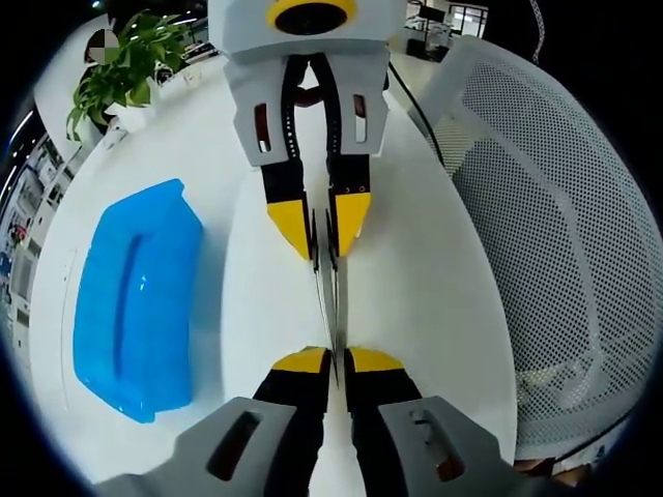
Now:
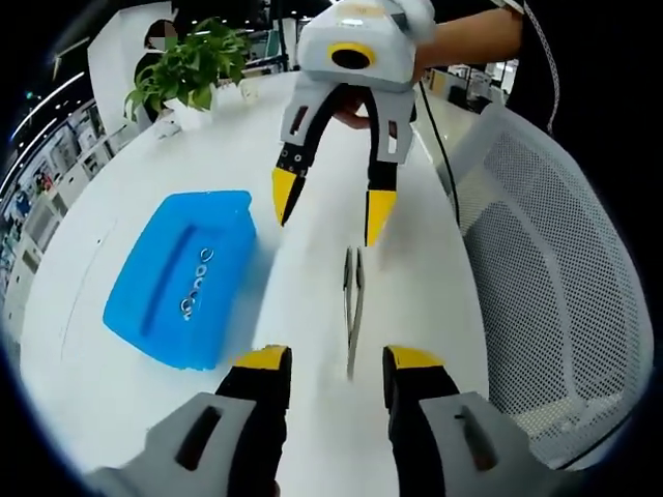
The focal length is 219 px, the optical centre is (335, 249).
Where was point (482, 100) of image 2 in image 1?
[442, 50]
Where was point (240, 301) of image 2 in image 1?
[198, 313]
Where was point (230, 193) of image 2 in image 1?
[163, 184]
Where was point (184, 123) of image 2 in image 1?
[129, 125]
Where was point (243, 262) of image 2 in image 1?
[192, 264]
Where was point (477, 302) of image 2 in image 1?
[485, 261]
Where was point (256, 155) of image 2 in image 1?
[199, 136]
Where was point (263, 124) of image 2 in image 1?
[207, 103]
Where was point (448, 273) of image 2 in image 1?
[445, 230]
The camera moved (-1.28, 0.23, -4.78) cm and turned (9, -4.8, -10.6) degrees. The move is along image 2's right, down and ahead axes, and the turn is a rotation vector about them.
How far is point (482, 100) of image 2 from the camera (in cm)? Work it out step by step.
In image 1: (442, 50)
Lens distortion: too large to triangulate
Depth ~ 307.2 cm
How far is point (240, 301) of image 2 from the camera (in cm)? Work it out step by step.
In image 1: (198, 313)
Lens distortion: too large to triangulate
Depth ~ 18.2 cm
